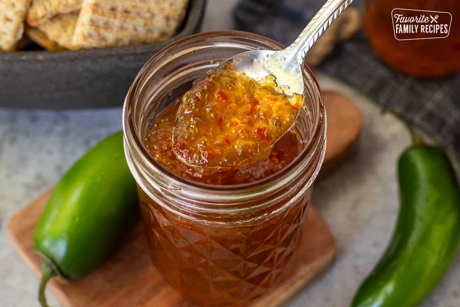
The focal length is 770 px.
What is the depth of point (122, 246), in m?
0.345
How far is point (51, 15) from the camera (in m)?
0.351
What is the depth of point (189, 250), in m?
0.295
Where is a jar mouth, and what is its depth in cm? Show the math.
Position in the image: (223, 189)
Edge pixels: (122, 112), (324, 141)
Span in pixels = sqrt((324 - 122)**2 + (141 - 112)**2) = 204 px
True span ~ 7.0 cm
Depth = focal length * true span / span in pixels = 770 * 7.0 / 204 = 26.4 cm
